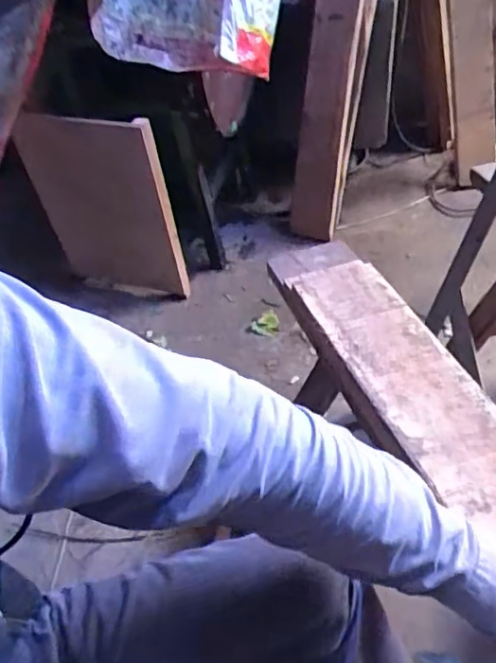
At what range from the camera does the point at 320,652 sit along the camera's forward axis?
1.730 ft

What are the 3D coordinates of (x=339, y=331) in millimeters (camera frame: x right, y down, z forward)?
(114, 1, 723)

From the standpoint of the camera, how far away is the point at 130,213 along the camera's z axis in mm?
1426

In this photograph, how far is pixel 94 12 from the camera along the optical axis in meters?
1.127

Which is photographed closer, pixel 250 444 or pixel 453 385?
pixel 250 444

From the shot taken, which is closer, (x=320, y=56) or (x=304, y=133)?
(x=320, y=56)

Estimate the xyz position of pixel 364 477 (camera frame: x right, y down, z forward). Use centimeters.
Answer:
(8.0, 10.0, 39.8)

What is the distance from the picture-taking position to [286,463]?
0.370 meters

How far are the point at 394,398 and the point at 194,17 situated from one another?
3.157 feet

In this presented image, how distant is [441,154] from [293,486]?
1.700m

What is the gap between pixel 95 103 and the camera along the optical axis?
124.7 centimetres

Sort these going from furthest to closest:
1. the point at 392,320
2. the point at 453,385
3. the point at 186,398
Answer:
the point at 392,320
the point at 453,385
the point at 186,398

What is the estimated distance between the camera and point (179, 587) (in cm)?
53.3

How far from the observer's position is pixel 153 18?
120.1 centimetres

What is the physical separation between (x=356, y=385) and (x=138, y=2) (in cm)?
99.8

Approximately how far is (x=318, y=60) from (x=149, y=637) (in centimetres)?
121.2

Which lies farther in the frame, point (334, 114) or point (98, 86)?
point (334, 114)

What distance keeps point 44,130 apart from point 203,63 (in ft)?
1.340

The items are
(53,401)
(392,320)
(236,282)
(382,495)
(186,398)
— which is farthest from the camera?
(236,282)

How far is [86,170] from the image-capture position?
136.8 cm

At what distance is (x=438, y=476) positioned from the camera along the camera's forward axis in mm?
570

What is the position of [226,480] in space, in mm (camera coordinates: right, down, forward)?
(-13, 94, 363)

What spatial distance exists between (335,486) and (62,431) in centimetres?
18.0
